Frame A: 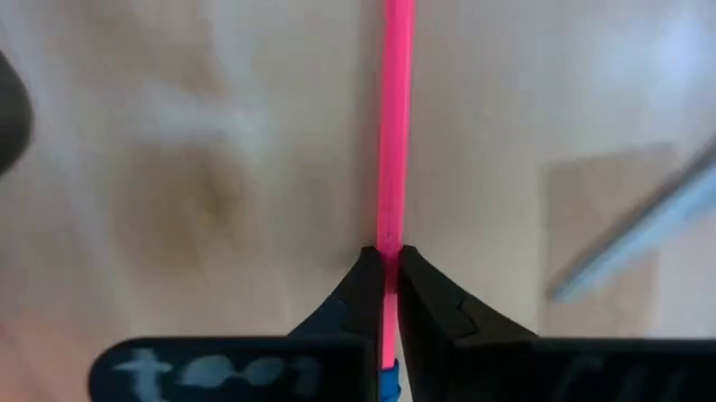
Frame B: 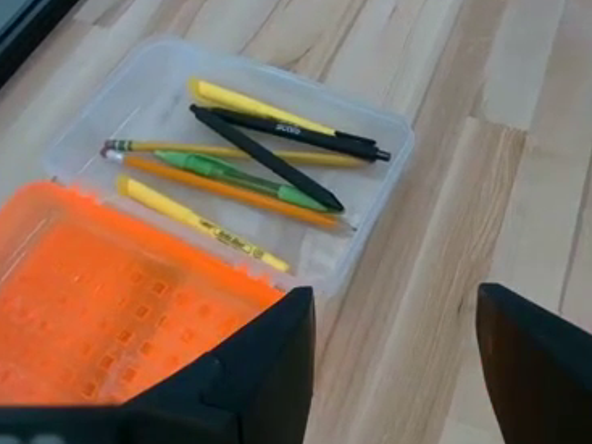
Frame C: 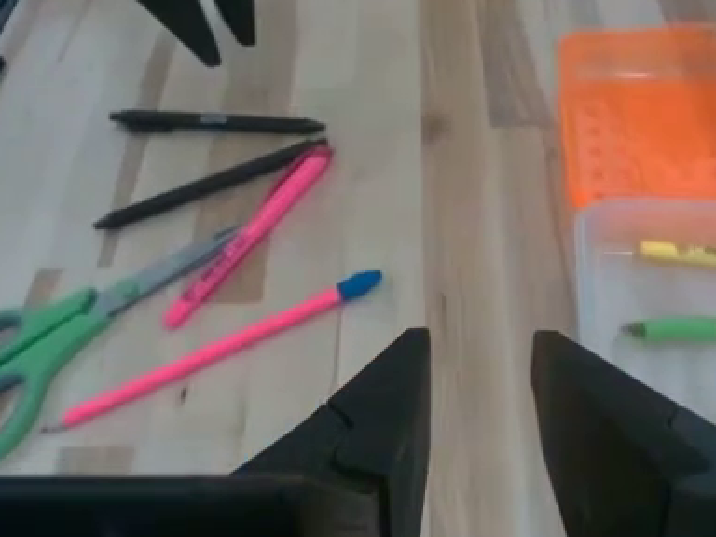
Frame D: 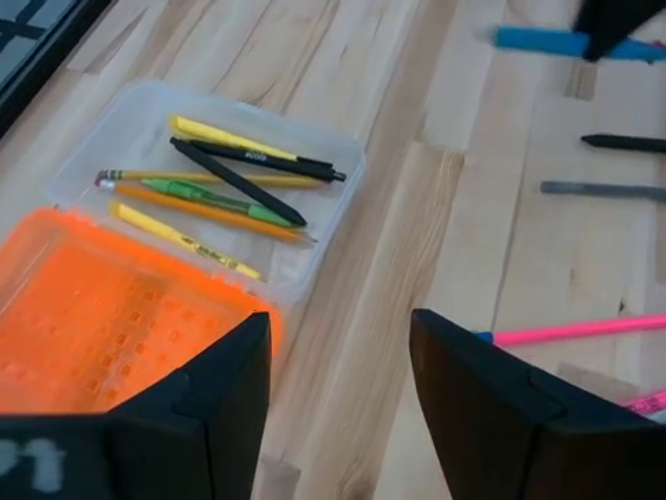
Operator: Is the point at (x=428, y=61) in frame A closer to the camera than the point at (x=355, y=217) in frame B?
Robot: Yes.
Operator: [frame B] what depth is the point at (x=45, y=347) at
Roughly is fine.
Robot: 0.33 m.
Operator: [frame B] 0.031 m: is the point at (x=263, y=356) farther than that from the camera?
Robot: Yes.
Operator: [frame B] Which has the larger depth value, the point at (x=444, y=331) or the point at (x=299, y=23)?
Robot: The point at (x=299, y=23).
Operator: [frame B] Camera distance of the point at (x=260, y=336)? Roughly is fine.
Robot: 0.08 m.
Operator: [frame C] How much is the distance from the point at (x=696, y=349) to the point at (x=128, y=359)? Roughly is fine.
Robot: 0.29 m.
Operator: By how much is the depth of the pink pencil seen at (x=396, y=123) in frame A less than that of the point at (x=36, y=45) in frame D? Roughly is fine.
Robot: 0.33 m.
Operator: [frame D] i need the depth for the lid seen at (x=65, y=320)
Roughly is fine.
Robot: 0.31 m.
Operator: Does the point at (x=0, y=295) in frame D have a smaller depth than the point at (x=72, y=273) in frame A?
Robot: No.
